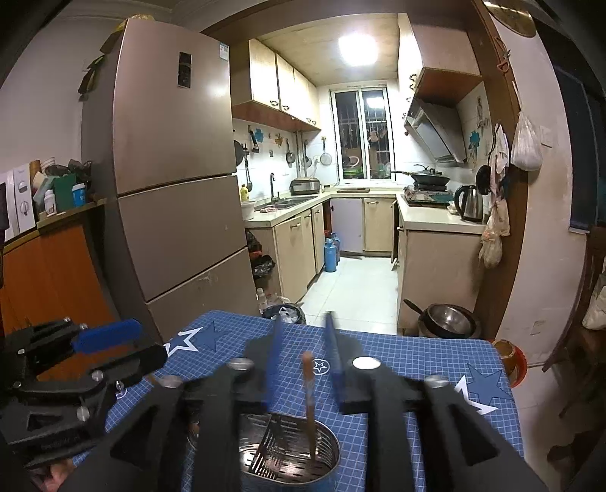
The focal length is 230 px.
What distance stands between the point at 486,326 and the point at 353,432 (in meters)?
1.193

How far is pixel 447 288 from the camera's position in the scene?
118.5cm

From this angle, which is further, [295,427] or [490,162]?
[490,162]

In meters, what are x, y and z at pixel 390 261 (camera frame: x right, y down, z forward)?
(1.054, 0.043, 2.644)

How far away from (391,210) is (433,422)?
2.653 m

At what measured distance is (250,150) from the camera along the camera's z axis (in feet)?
6.752

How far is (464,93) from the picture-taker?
98.0 cm

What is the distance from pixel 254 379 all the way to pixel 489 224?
1.180 m

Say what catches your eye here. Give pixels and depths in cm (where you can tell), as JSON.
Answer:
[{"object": "brown-handled utensil", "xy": [308, 401]}, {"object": "orange cabinet", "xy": [45, 271]}, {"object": "tall fridge", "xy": [170, 189], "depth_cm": 66.8}, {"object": "steel basin", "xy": [449, 320], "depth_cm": 110.1}]

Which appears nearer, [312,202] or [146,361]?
[146,361]

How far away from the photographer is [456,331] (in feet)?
3.327

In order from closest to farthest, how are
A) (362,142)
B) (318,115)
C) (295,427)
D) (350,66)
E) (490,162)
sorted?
(295,427) → (490,162) → (350,66) → (318,115) → (362,142)

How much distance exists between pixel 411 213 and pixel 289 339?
1.178 m

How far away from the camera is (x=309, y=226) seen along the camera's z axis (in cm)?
205.4

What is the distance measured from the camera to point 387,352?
1.389ft

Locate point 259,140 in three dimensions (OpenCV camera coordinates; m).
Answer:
(-0.443, -1.215, 2.167)

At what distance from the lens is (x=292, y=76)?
6.094 ft

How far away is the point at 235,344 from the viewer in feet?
1.629
